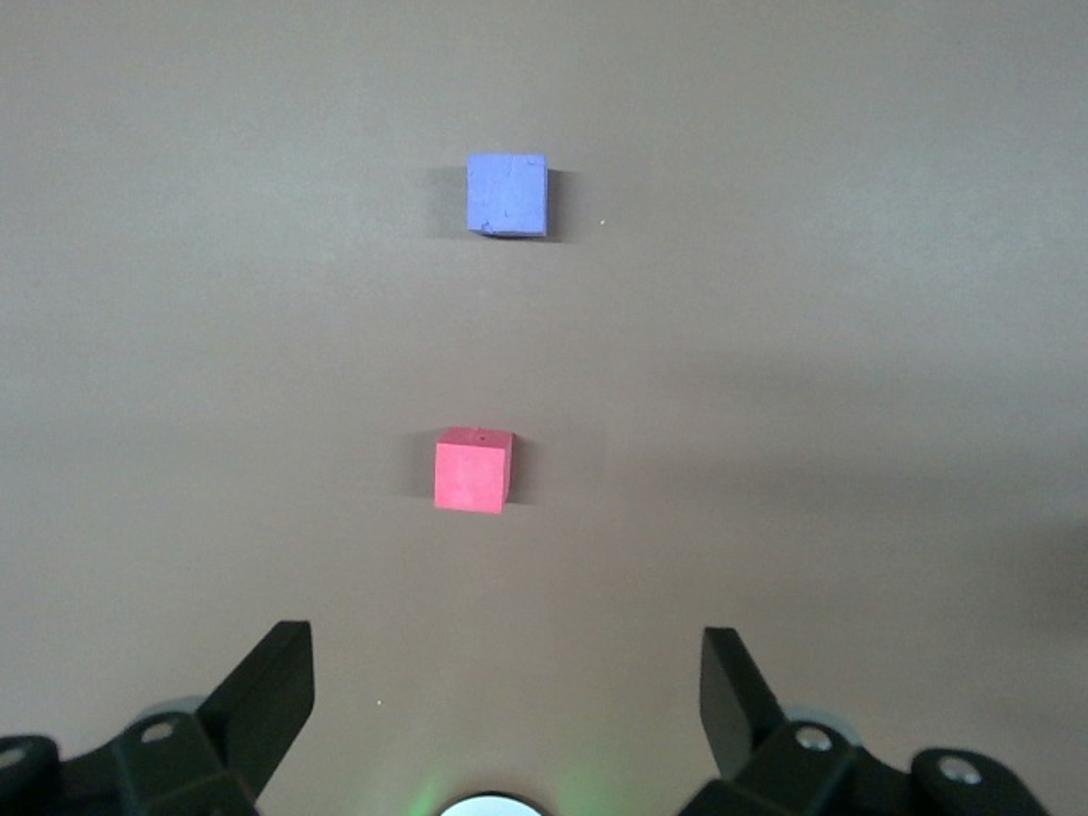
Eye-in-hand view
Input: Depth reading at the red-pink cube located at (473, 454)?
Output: approximately 568 mm
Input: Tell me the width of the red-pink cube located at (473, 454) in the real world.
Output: approximately 64 mm
